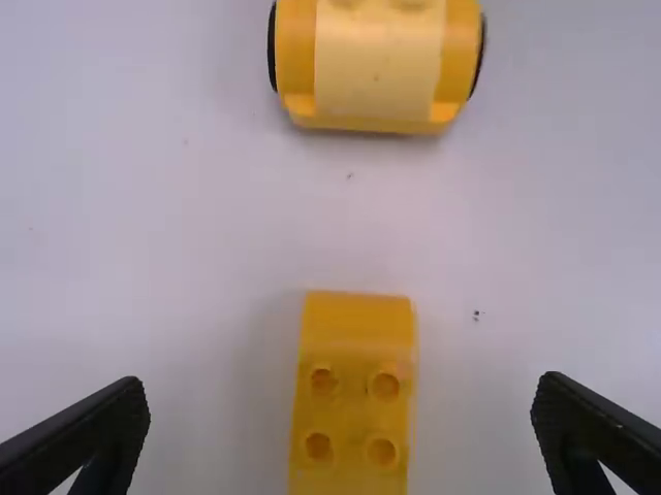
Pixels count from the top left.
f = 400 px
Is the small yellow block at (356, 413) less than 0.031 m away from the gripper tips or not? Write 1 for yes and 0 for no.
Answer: 1
